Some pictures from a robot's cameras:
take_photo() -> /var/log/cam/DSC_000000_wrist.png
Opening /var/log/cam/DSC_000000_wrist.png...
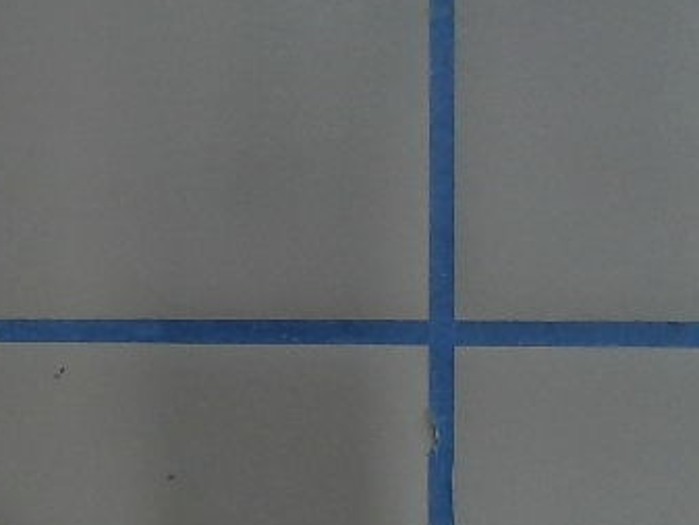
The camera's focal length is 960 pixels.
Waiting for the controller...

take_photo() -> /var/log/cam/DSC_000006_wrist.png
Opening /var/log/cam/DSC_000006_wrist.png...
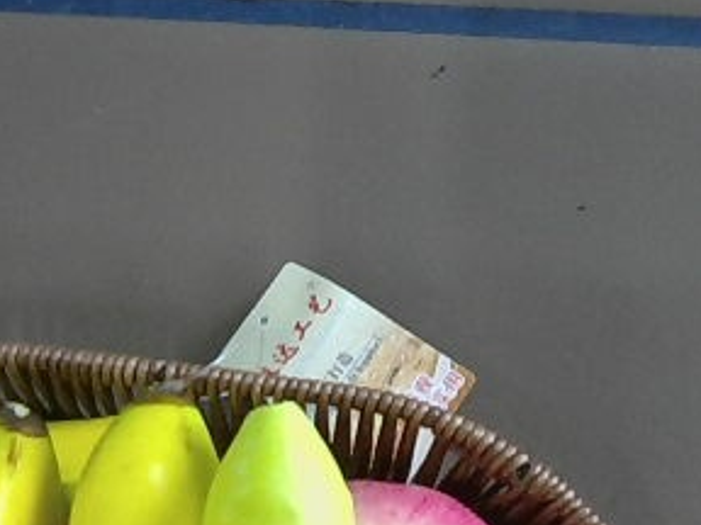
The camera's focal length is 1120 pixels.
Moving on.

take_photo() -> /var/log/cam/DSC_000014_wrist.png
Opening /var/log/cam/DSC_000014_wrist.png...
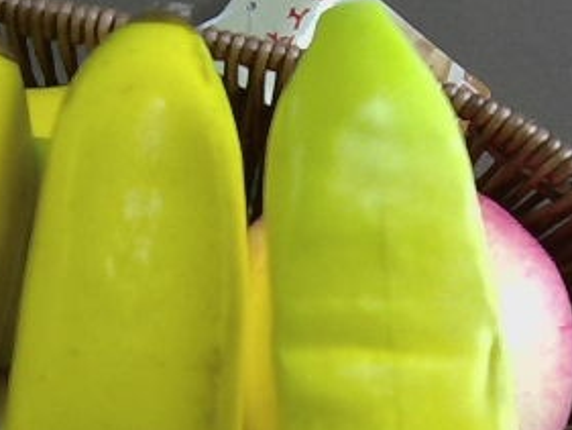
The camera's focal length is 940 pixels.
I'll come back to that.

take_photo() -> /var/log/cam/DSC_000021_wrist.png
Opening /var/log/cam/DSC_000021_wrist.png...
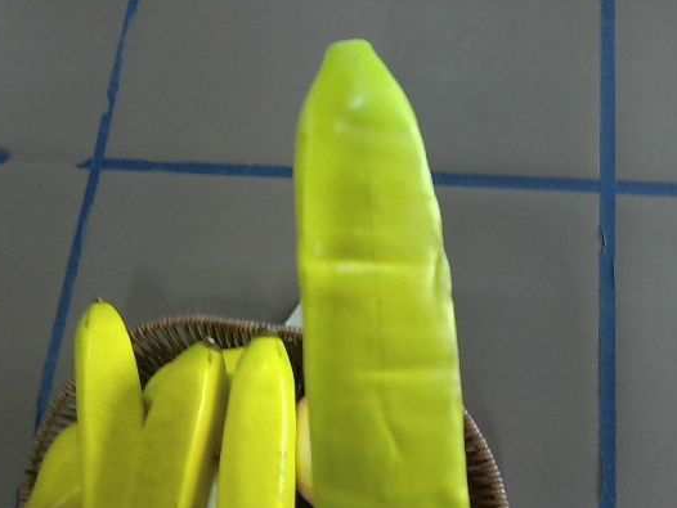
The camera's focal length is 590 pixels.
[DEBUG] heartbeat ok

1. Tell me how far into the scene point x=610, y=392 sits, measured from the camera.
About 394 millimeters.
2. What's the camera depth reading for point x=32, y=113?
About 523 millimeters.
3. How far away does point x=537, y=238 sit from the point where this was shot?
About 424 millimeters.
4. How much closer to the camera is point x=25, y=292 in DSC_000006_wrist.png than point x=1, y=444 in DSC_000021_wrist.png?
71 millimeters.
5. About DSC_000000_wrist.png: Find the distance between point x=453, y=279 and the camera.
About 387 millimeters.
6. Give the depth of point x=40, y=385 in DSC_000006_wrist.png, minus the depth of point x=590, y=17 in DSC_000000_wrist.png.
-56 millimeters.
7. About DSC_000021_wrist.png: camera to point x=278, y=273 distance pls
About 451 millimeters.
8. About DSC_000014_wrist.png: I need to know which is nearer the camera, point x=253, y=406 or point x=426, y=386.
Point x=426, y=386.
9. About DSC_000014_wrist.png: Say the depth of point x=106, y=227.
About 159 millimeters.
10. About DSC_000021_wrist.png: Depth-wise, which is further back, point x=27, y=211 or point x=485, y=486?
Point x=27, y=211.
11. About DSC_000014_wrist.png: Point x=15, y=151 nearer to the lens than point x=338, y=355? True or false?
False.
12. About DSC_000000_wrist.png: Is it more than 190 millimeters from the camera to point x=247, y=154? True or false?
True.
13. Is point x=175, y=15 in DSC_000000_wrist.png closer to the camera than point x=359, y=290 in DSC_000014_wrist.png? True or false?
False.
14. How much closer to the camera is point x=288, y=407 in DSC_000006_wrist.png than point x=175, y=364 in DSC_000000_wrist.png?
128 millimeters.
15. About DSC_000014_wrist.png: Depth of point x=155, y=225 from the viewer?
About 160 millimeters.
